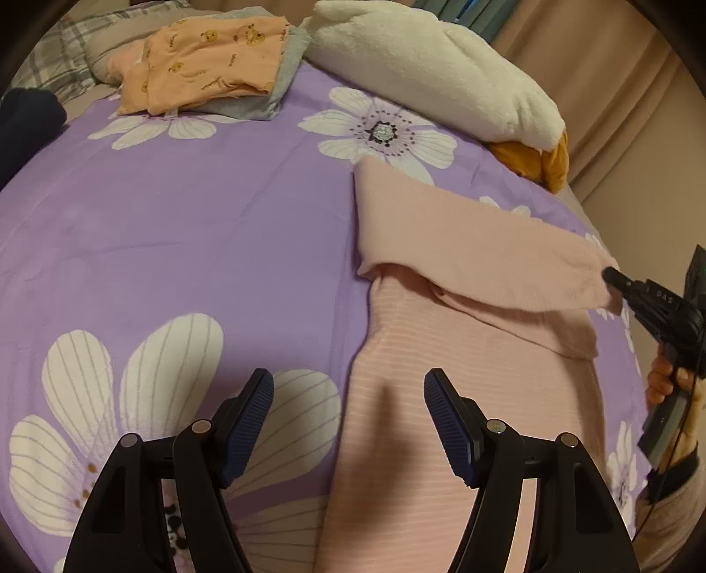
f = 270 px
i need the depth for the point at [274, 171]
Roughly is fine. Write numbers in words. two hundred forty-eight millimetres
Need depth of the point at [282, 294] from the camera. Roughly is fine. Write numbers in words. one hundred seventy-eight millimetres
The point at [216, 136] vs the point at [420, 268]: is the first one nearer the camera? no
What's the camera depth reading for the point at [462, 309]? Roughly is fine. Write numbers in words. two hundred twenty-six millimetres
